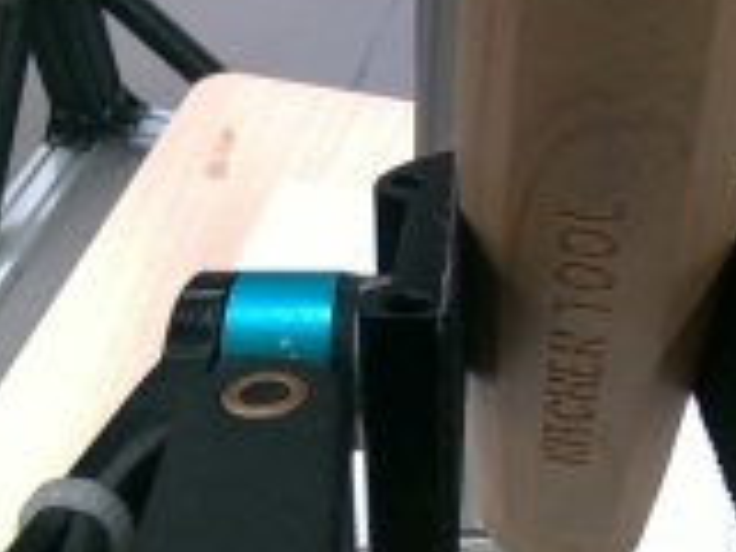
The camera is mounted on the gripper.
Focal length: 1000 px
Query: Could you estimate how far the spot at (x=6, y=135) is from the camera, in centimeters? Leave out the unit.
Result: 130.3
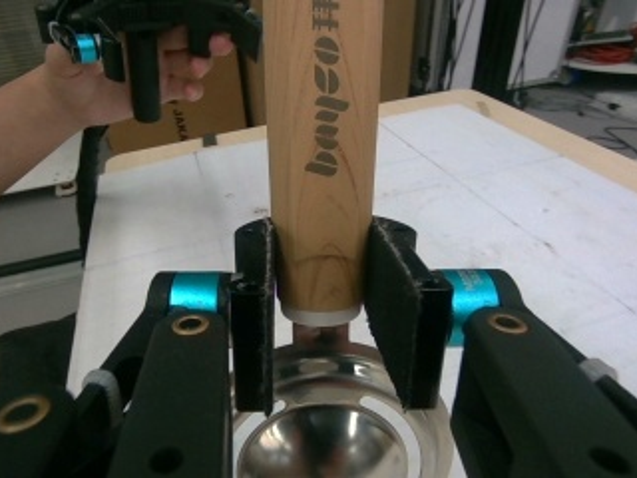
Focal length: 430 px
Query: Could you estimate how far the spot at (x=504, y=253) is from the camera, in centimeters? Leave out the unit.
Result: 36.3
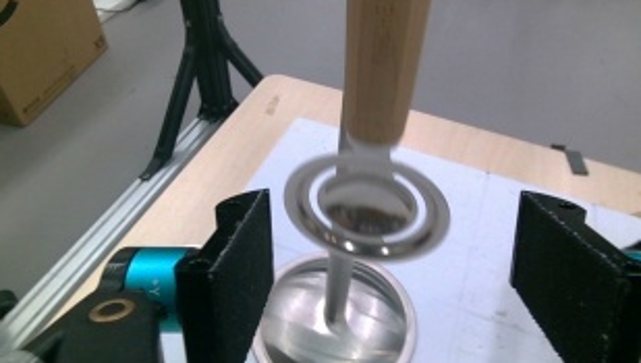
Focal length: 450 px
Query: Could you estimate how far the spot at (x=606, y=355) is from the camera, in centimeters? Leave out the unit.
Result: 6.8
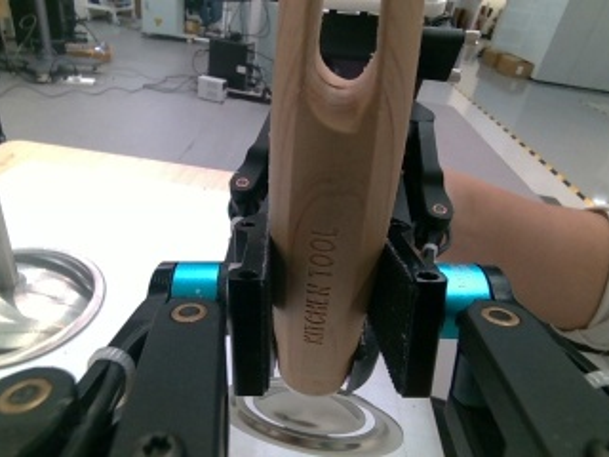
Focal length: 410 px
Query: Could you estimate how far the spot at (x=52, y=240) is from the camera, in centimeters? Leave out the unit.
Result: 40.9
